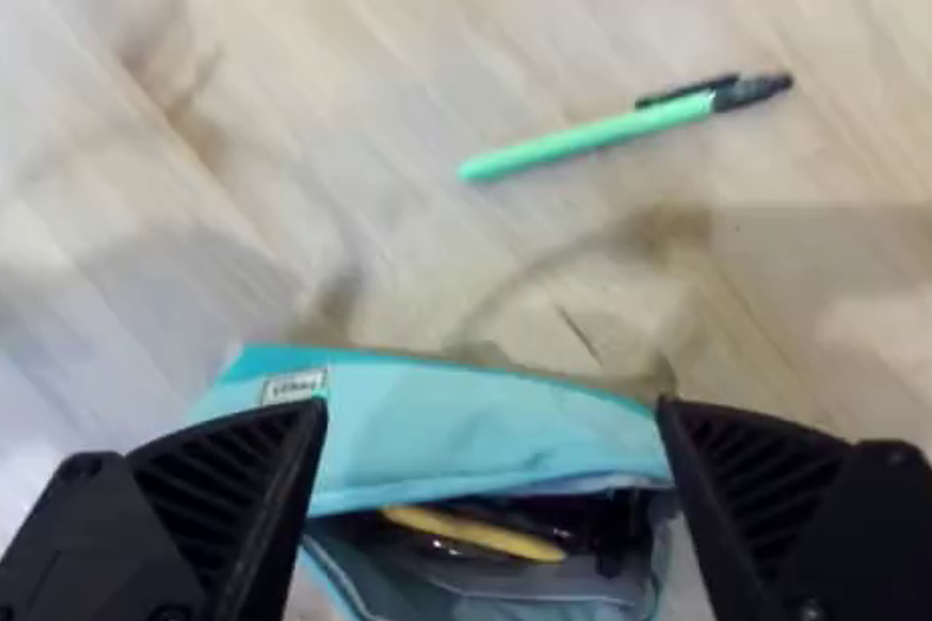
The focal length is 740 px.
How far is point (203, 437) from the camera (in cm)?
15.8
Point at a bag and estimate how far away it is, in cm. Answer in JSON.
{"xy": [447, 431], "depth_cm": 29.4}
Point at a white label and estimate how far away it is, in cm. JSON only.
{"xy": [304, 383], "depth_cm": 33.1}
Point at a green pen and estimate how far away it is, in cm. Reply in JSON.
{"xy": [730, 92], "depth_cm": 31.0}
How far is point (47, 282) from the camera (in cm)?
39.6
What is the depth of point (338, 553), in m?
0.30
